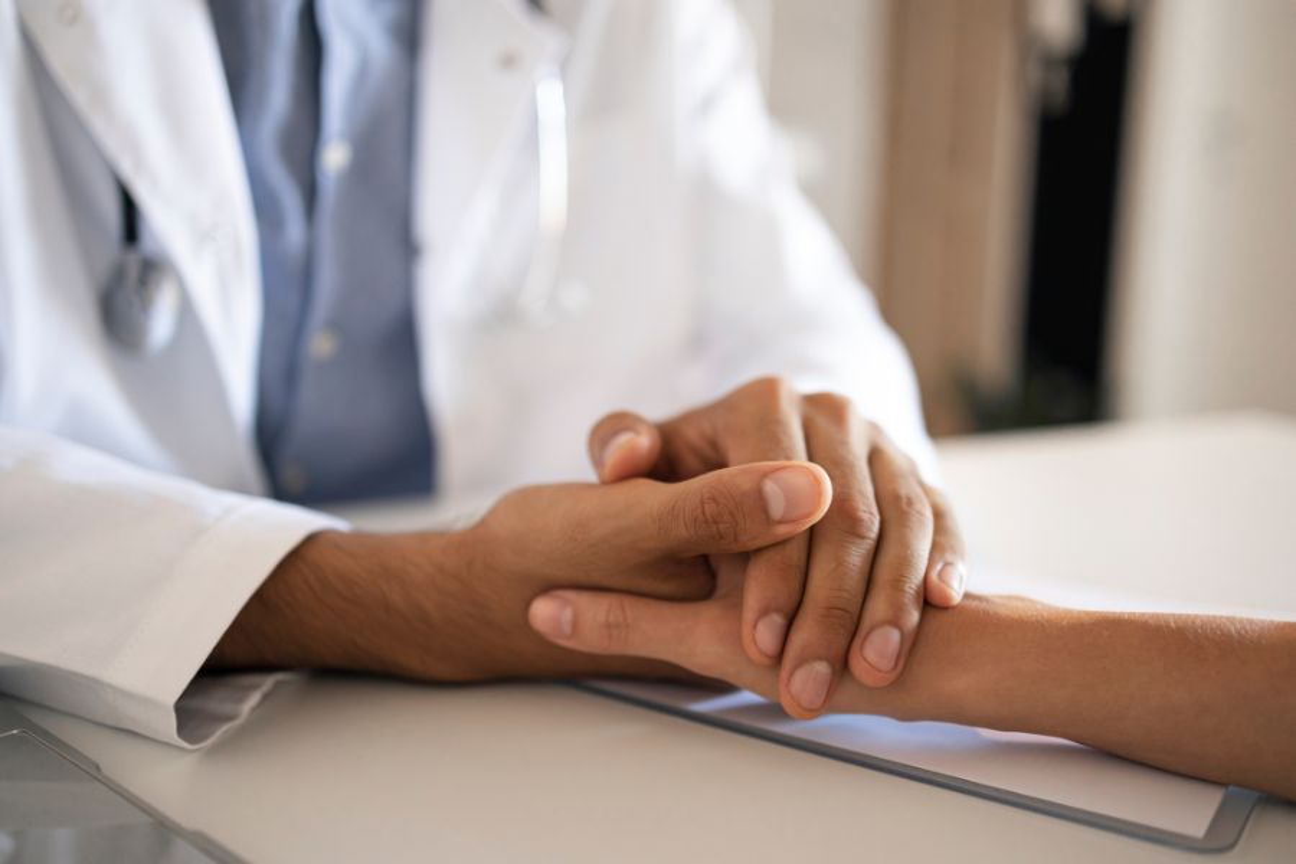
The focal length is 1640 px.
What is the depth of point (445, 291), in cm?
94.1
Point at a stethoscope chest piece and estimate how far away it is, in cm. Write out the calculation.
Position in the image: (141, 303)
Opposite edges: (138, 249), (143, 353)
Size in the image = √((143 − 138)² + (353 − 249)²) = 104 px
True size ≈ 5.1 cm
Distance = focal length × true size / size in the image = 1640 × 5.1 / 104 = 80.4 cm
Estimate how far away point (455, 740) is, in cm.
62.1
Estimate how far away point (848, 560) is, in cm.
64.4
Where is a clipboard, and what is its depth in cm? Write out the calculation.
Position in the image: (977, 768)
Opposite edges: (579, 681), (1242, 820)
Size in the image = √((1242 − 579)² + (820 − 681)²) = 677 px
True size ≈ 24.7 cm
Distance = focal length × true size / size in the image = 1640 × 24.7 / 677 = 59.8 cm
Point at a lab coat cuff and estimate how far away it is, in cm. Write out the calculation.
Position in the image: (208, 622)
Opposite edges: (153, 735), (274, 501)
Size in the image = √((274 − 153)² + (735 − 501)²) = 263 px
True size ≈ 10.3 cm
Distance = focal length × true size / size in the image = 1640 × 10.3 / 263 = 64.2 cm
